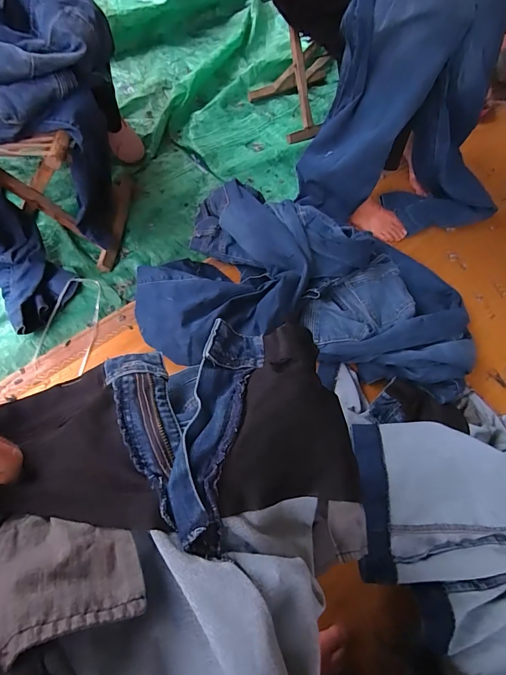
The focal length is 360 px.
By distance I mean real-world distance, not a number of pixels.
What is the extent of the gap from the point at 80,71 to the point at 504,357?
1036 millimetres

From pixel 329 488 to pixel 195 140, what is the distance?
1100 millimetres

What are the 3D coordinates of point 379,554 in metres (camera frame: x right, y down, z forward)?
(0.193, 0.330, 0.547)

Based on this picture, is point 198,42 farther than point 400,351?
Yes

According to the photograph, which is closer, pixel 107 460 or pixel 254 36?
pixel 107 460

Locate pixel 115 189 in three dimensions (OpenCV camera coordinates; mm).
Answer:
(-369, -399, 964)

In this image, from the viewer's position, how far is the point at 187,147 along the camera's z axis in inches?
42.80

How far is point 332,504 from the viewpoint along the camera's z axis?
288 millimetres

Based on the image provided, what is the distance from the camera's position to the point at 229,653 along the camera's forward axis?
0.19 meters

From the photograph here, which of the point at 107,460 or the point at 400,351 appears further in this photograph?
the point at 400,351

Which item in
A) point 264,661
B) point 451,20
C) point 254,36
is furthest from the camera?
point 254,36

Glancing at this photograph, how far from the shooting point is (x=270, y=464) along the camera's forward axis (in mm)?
257

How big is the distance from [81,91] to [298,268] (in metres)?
0.52

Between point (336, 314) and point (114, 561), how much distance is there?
2.057ft

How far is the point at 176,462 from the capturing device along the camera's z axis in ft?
0.81

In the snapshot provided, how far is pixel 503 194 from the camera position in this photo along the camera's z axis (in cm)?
107.9

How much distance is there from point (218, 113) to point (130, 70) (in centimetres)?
43.7

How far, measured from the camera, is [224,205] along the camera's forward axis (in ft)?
2.66

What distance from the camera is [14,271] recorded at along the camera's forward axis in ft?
2.72

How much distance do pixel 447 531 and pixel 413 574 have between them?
8.7cm

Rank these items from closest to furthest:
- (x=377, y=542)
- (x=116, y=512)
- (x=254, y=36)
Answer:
1. (x=116, y=512)
2. (x=377, y=542)
3. (x=254, y=36)

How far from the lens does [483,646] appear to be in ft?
1.79

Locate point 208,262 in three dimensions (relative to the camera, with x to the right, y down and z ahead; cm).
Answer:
(-11.3, -18.8, 89.9)
